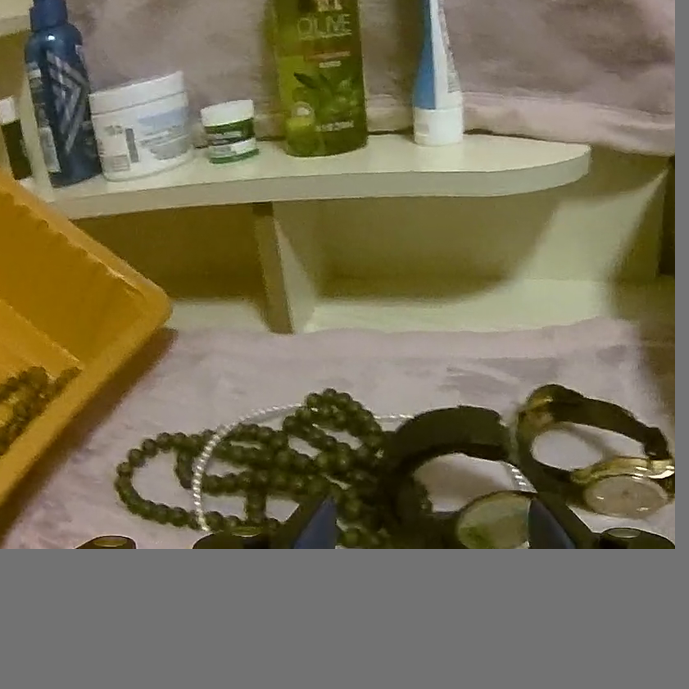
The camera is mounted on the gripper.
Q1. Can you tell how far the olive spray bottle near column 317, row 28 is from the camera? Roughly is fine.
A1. Around 0.30 m.

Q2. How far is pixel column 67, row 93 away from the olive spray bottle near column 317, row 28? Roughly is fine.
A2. Around 0.17 m.

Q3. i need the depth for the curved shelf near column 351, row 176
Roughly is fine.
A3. Around 0.29 m.

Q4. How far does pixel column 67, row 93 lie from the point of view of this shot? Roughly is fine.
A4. Around 0.35 m.

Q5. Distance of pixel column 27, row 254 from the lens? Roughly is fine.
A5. Around 0.34 m.

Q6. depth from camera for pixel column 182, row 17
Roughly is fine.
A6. Around 0.36 m.

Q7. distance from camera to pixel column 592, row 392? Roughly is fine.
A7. Around 0.26 m.

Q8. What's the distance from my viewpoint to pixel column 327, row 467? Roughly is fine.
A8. Around 0.23 m.

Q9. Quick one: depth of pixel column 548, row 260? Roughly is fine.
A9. Around 0.38 m.

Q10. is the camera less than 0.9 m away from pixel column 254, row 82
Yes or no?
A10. Yes.

